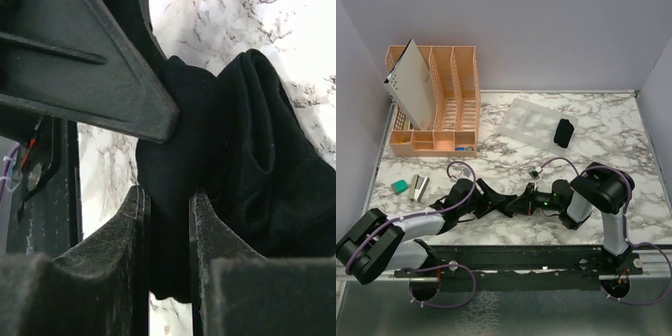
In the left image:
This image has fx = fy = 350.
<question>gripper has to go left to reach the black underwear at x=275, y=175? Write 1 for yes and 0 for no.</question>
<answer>0</answer>
